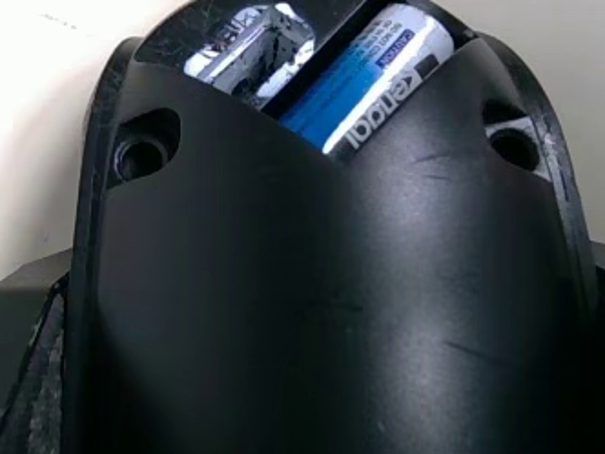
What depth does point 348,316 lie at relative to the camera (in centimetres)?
7.7

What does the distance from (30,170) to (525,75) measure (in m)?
0.070

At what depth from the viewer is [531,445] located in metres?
0.076

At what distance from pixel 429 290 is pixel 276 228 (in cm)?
1.8

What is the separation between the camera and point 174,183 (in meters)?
0.079

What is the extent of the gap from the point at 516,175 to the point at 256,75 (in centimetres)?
3.3

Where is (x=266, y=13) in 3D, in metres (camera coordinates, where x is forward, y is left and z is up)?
(0.090, 0.005, 0.027)

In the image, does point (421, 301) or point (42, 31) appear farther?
point (42, 31)

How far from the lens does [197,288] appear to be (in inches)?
2.95

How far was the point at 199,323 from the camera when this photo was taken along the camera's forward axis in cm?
7.4

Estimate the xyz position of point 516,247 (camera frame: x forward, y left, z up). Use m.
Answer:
(0.082, -0.024, -0.002)

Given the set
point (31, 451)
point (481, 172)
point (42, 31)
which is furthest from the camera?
point (42, 31)

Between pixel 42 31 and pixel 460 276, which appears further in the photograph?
pixel 42 31

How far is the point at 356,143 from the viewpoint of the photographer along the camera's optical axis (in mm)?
83

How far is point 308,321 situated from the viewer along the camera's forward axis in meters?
0.076

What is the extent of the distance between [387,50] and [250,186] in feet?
0.084

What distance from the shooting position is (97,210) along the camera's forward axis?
0.078 meters

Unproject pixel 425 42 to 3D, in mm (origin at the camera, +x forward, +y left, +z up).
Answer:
(90, -15, 23)

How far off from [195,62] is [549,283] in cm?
4.8

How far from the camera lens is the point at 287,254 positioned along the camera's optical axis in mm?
78

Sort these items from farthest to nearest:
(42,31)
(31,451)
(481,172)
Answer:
(42,31) > (481,172) > (31,451)
